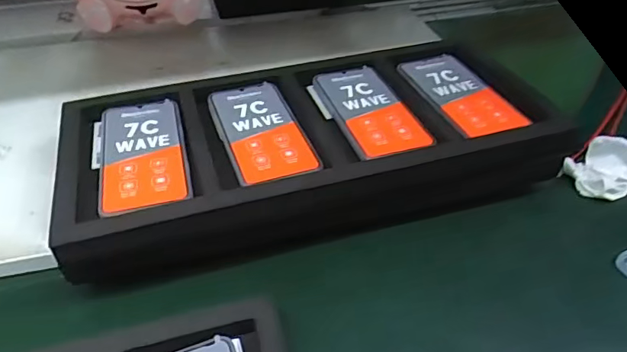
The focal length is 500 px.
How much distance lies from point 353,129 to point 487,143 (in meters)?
0.129

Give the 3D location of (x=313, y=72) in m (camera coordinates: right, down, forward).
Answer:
(0.000, -0.120, 0.580)

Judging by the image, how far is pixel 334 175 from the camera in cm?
43.4

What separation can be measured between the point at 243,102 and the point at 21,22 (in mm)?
567

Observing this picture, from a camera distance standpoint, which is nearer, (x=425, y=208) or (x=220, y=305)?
(x=220, y=305)

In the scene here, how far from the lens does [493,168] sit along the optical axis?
18.84 inches

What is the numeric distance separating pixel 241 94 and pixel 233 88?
16mm

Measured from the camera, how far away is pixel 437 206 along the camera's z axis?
19.23 inches

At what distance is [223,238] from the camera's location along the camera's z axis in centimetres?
48.5

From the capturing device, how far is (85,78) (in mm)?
719

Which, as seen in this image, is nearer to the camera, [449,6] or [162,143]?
[162,143]

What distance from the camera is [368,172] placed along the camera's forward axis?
1.406ft

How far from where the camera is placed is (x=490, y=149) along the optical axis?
0.456 metres

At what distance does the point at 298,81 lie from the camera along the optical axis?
576 mm

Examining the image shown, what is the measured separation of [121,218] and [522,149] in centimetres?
36.5

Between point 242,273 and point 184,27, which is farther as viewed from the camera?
point 184,27

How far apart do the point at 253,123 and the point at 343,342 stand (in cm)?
23.0

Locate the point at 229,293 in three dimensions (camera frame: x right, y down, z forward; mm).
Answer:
(-73, 102, 431)

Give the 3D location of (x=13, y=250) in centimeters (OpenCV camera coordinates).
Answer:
(-27.5, 6.8, 45.6)

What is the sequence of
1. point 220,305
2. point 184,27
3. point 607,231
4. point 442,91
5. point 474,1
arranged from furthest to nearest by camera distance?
point 474,1
point 184,27
point 442,91
point 607,231
point 220,305

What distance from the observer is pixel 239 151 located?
0.476 metres

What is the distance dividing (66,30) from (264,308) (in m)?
0.686

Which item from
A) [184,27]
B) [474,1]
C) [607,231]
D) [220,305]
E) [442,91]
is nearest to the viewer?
[220,305]
